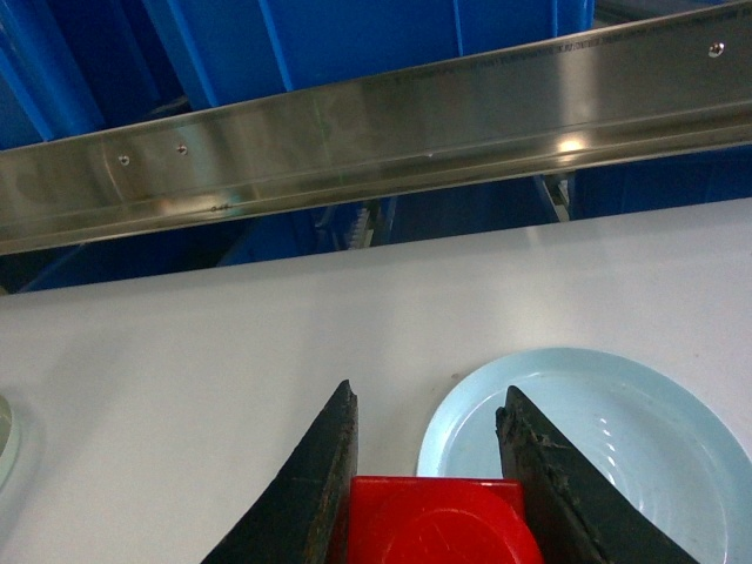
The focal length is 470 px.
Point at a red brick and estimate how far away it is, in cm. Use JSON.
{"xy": [435, 522], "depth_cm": 6.8}
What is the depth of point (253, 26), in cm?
33.7
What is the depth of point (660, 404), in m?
0.295
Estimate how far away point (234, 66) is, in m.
0.356
